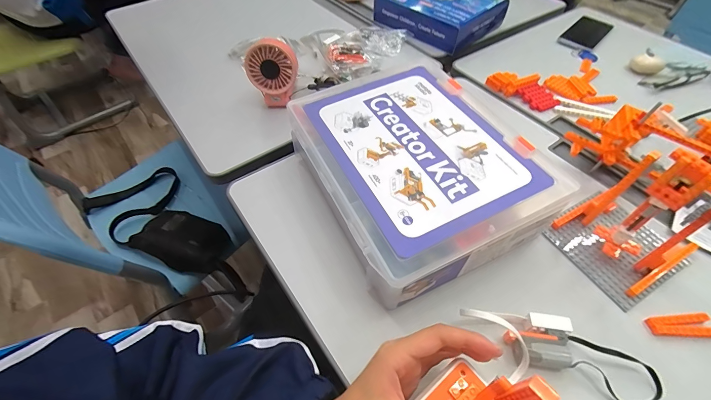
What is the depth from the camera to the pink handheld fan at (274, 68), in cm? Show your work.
Edge pixels: (270, 37), (270, 108)
True size parallel to the image plane ≈ 11.3 cm
Size in pixels = 108 - 37 = 71 px
Focal length ≈ 330 px
Depth = focal length × true size / size in pixels = 330 × 11.3 / 71 = 52.5 cm
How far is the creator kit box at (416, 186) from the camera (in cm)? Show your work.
Edge pixels: (376, 73), (484, 264)
True size parallel to the image plane ≈ 28.7 cm
Size in pixels = √((484 - 376)² + (264 - 73)²) = 219 px
Depth = focal length × true size / size in pixels = 330 × 28.7 / 219 = 43.2 cm
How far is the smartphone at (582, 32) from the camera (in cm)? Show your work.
Edge pixels: (557, 40), (613, 25)
True size parallel to the image plane ≈ 13.3 cm
Size in pixels = √((613 - 557)² + (40 - 25)²) = 58 px
Depth = focal length × true size / size in pixels = 330 × 13.3 / 58 = 75.7 cm
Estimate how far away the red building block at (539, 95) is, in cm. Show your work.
Edge pixels: (525, 86), (550, 109)
True size parallel to the image plane ≈ 6.1 cm
Size in pixels = √((550 - 525)² + (109 - 86)²) = 34 px
Depth = focal length × true size / size in pixels = 330 × 6.1 / 34 = 59.2 cm
